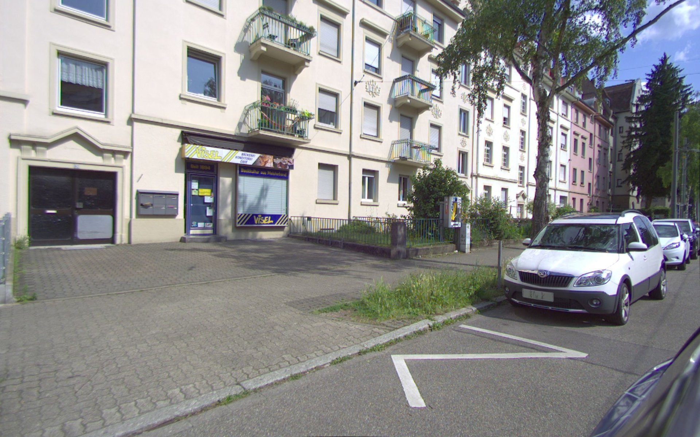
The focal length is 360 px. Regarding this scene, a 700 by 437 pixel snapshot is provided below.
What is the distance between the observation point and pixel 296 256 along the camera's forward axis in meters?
10.4

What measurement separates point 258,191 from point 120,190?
15.0ft

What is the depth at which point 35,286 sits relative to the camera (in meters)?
5.96

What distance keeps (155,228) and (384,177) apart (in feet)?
36.8

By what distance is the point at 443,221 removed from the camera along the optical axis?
501 inches

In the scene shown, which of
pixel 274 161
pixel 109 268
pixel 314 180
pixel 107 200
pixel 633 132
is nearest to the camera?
pixel 109 268

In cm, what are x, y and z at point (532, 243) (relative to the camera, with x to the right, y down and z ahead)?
(340, 52, 657)

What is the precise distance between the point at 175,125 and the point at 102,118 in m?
2.01

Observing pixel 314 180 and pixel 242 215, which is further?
pixel 314 180

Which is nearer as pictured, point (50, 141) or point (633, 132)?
point (50, 141)

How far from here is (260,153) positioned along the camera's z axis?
1419cm

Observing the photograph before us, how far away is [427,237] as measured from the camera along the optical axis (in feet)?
38.8

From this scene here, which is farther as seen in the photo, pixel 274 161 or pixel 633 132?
pixel 633 132

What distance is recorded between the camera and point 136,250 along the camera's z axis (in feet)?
33.2

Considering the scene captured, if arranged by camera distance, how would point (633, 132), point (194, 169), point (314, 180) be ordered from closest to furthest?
1. point (194, 169)
2. point (314, 180)
3. point (633, 132)

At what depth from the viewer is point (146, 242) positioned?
1155 centimetres

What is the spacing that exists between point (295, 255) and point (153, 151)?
573cm

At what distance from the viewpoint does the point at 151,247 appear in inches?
430

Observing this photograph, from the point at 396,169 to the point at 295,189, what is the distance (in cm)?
672

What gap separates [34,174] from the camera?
9987 mm

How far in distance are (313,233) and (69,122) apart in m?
8.43

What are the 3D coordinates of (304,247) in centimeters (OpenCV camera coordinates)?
(-139, 108, 1227)

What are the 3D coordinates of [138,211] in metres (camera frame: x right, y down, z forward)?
(-6.52, -0.10, 11.40)
